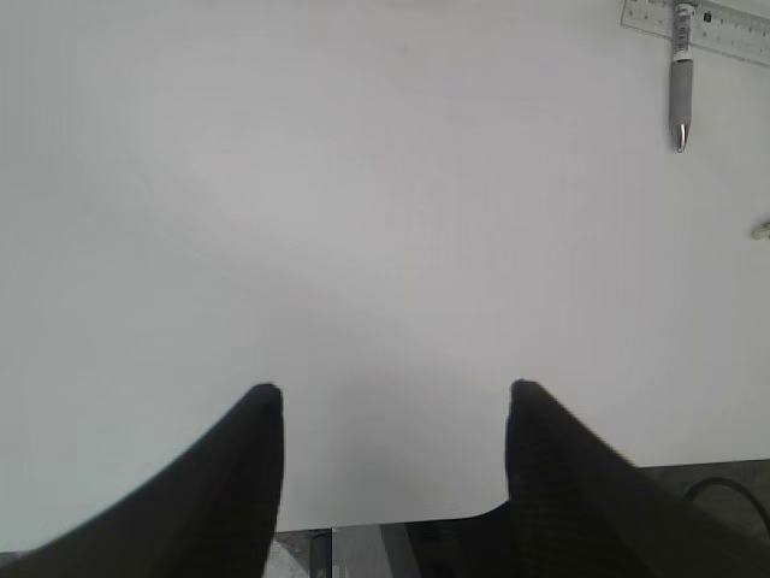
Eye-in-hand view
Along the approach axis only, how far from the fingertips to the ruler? 304 mm
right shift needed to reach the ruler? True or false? true
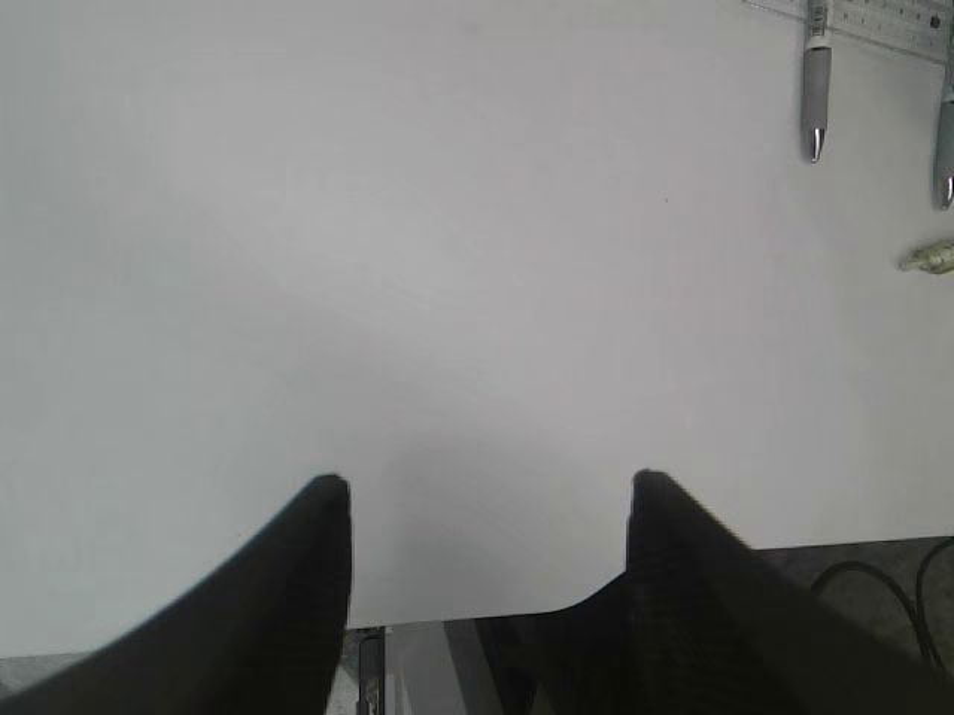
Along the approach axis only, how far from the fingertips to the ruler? 310 mm
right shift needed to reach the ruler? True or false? true
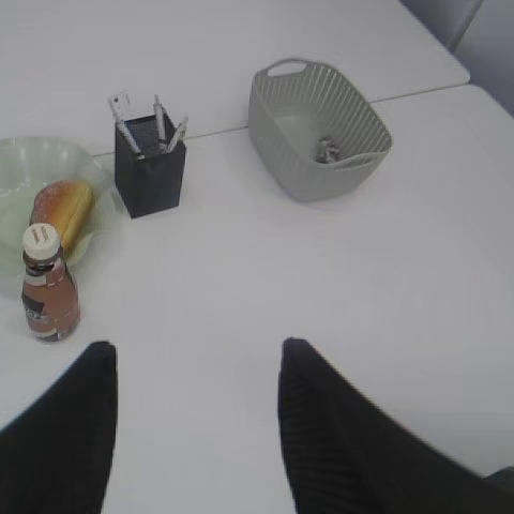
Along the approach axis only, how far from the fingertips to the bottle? 364 mm
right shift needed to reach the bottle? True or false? false
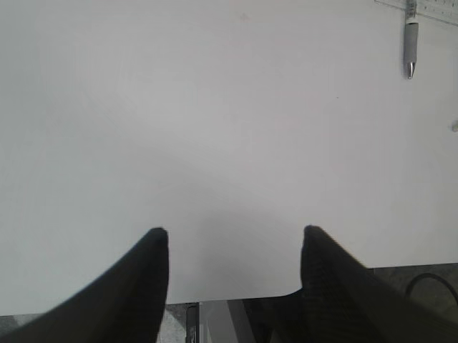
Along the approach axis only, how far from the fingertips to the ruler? 299 mm
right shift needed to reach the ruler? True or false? true
